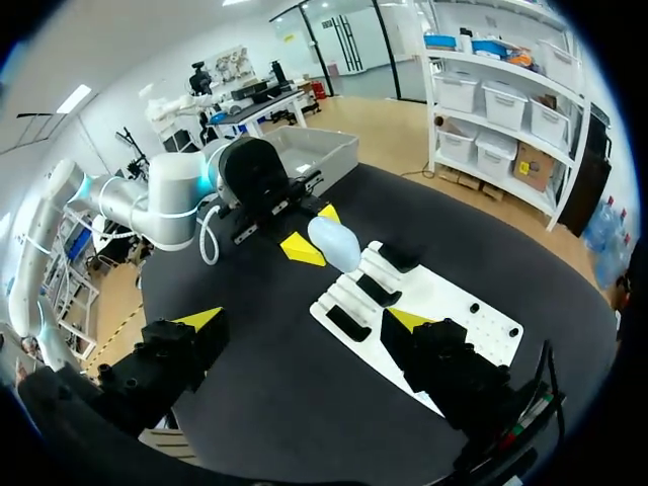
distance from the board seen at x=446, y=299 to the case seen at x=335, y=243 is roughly 7.9 in
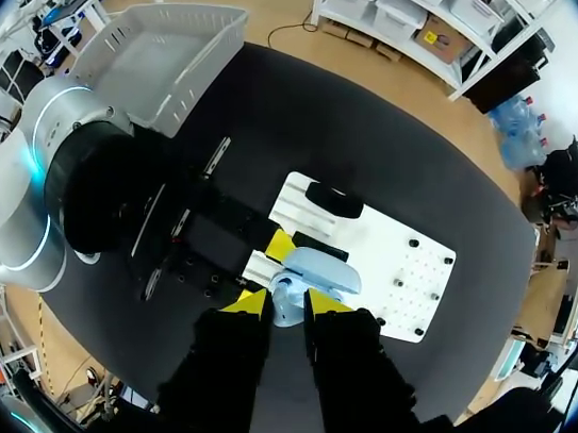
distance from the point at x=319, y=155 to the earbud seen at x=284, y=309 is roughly 8.8 in
